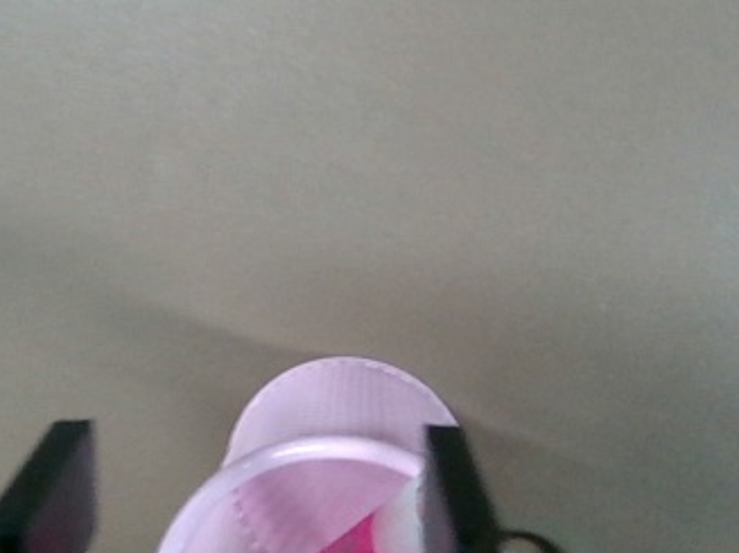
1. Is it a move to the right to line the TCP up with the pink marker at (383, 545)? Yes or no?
yes
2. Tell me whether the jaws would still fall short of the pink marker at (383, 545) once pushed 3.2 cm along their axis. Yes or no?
yes
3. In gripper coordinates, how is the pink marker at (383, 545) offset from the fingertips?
right by 2.8 cm, then down by 3.6 cm, then forward by 5.2 cm
